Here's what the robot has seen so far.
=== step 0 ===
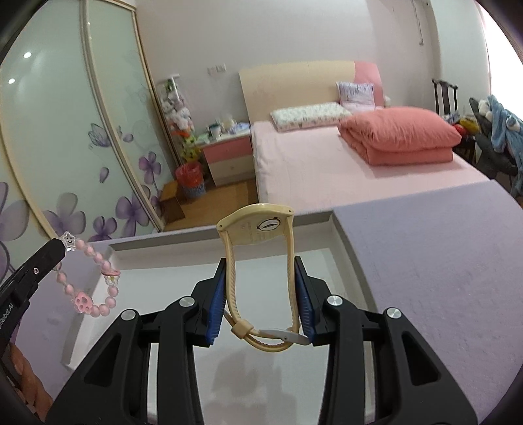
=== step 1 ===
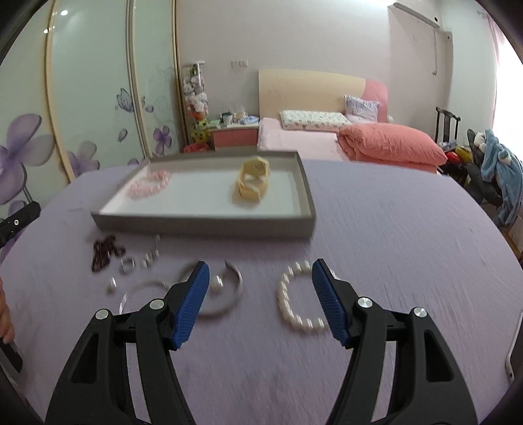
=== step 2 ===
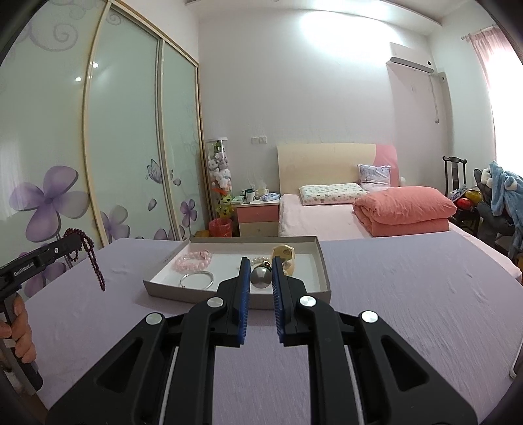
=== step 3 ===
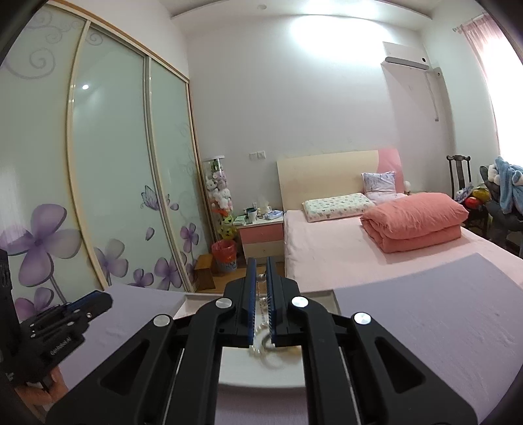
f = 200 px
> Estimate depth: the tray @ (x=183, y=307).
15.2in
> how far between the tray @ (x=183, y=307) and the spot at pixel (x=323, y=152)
81.9in
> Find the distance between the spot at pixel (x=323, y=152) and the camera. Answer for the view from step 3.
81.6in
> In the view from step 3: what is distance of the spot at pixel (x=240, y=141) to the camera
84.7in
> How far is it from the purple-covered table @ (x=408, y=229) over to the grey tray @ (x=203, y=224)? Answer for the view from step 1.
10.9in
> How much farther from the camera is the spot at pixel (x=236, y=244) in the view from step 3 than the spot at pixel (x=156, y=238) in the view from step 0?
75.5in
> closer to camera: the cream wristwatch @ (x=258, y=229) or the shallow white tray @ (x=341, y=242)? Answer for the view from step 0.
the cream wristwatch
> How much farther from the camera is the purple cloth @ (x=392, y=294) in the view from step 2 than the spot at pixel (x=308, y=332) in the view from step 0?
7.7in
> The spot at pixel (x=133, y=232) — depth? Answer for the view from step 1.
9.5in
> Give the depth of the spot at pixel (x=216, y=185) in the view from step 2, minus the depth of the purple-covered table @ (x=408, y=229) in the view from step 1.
78.3in
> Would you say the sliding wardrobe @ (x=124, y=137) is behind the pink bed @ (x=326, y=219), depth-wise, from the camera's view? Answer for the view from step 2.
no
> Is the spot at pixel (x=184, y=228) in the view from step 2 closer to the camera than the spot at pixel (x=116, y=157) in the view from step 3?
no
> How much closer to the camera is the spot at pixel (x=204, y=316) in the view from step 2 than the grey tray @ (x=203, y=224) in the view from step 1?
6.1in
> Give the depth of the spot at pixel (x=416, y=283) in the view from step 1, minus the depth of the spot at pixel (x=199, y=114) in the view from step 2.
-78.7in
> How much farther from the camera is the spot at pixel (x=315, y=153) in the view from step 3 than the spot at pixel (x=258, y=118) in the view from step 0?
10.8in
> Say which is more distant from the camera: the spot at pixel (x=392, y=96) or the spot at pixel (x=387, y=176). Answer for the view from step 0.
the spot at pixel (x=392, y=96)
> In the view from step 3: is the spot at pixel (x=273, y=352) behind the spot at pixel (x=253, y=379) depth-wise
yes
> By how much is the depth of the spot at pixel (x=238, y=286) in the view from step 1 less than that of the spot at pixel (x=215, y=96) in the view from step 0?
60.3in
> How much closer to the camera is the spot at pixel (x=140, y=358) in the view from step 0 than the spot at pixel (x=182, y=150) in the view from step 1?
80.7in
